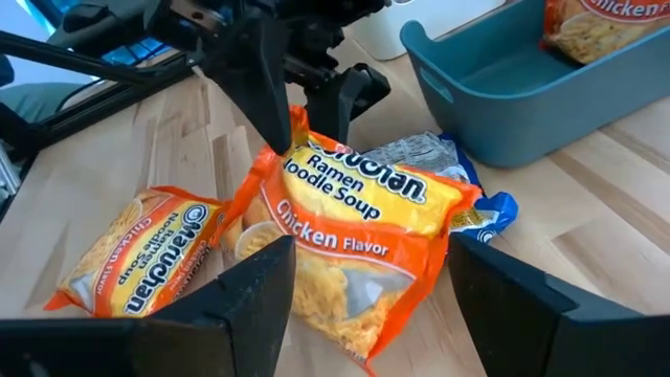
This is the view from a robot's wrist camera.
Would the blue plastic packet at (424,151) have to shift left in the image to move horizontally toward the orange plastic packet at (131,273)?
yes
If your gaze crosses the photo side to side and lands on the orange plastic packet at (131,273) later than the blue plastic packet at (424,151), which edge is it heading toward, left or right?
left
